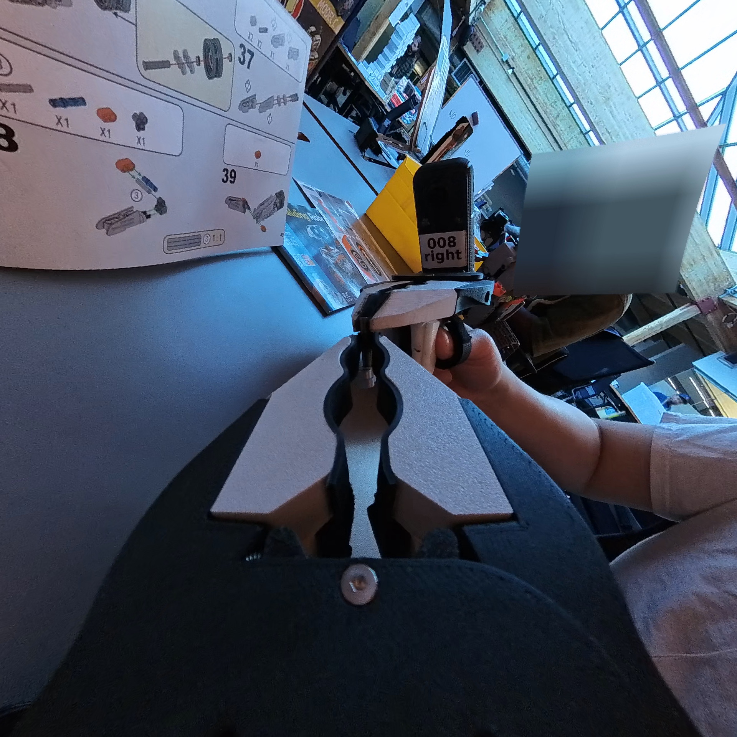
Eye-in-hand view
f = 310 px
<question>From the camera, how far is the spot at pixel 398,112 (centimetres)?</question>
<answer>340.0</answer>
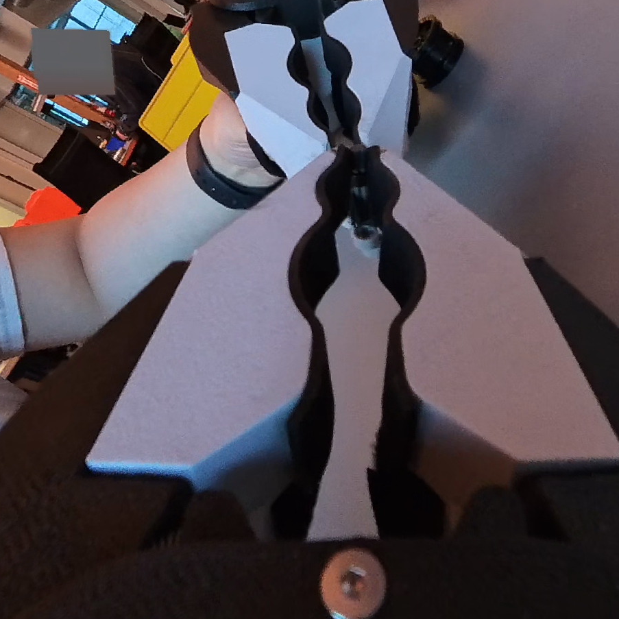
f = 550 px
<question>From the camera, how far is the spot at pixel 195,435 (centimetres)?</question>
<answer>7.4</answer>
